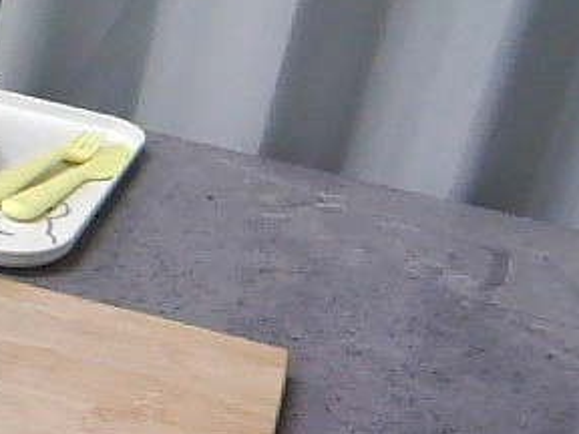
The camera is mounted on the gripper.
**The surface at (499, 406) is how far from the surface at (559, 248)? Report lengths in mm. Number only.**
271

**The surface at (461, 410) is how far from the surface at (135, 262)? Report lengths in mm. Number only.**
197

**The surface at (525, 7) is how far from the surface at (304, 85)? Report lengths in mm. Number only.**
173

